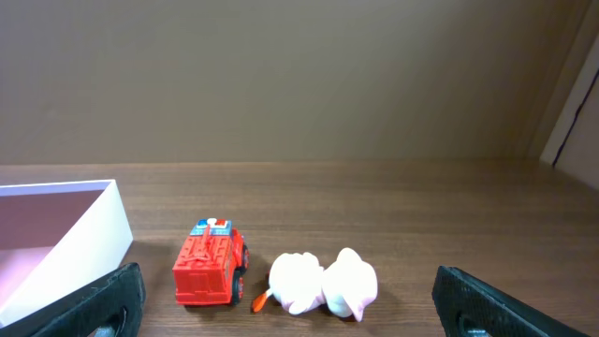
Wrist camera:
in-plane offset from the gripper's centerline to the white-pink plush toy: right 25 millimeters, then down 153 millimeters
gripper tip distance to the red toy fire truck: 199 millimeters
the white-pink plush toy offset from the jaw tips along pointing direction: 149 millimeters
